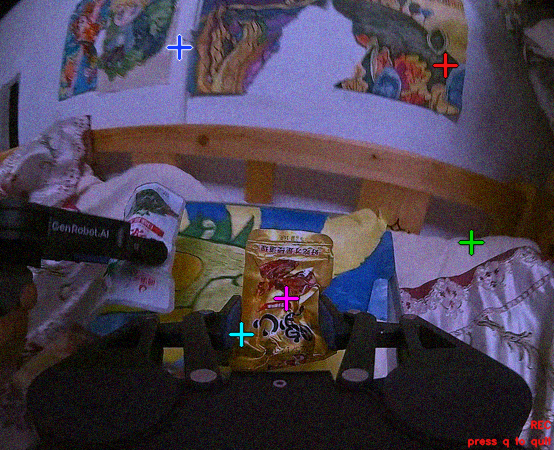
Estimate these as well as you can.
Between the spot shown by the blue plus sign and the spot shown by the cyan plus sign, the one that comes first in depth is the spot shown by the cyan plus sign.
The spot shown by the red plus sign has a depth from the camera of 31.3 centimeters.
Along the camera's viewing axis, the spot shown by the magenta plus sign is 14.0 centimeters out.
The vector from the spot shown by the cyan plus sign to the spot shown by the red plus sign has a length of 51.4 centimeters.
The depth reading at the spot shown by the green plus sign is 30.3 centimeters.
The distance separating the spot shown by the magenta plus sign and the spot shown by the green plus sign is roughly 32.3 centimeters.
